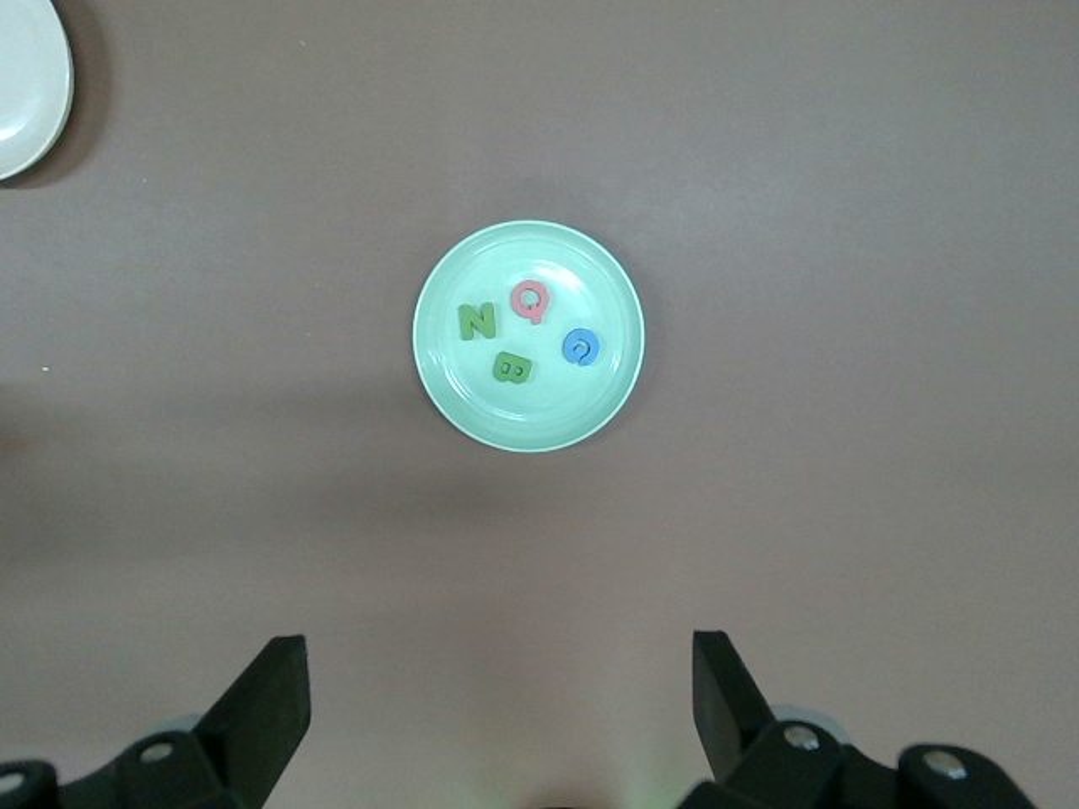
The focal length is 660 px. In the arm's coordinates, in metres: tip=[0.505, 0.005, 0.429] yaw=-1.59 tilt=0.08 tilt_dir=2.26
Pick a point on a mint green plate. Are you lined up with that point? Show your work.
Mint green plate: at (530, 321)
Where the gripper would land: (555, 393)
Error right in the picture ≈ -0.021 m
Error up in the picture ≈ 0.066 m
Picture right, in the arm's axes = (cos(yaw), sin(yaw)) = (cos(-1.59), sin(-1.59)) = (-0.019, -1.000)
Picture up, in the arm's axes = (-sin(yaw), cos(yaw)) = (1.000, -0.019)
Move = error right × picture right + error up × picture up = -0.021 × (-0.019, -1.000) + 0.066 × (1.000, -0.019) = (0.066, 0.020) m
Goal = tip + move = (0.505, 0.005) + (0.066, 0.020) = (0.571, 0.025) m
Length of the move = √(0.066² + 0.020²) = 0.069 m
Lined up (within 0.02 m)? 0.069 ≥ 0.02, so no
